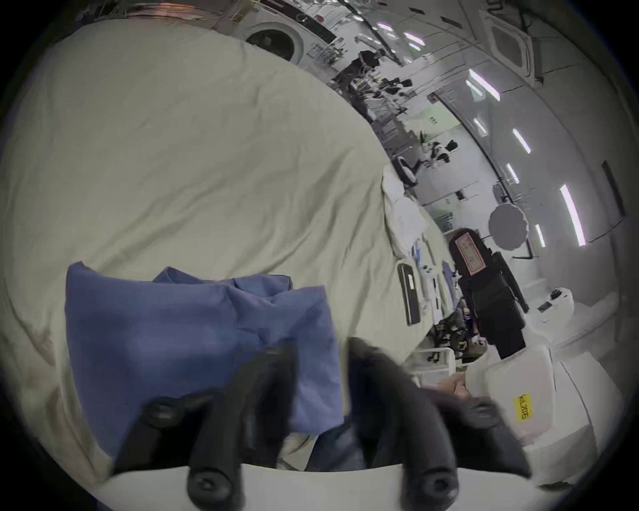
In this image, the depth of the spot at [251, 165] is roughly 0.23 m.
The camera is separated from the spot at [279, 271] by 0.22 m.
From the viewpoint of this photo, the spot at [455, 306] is 1.56 m away.
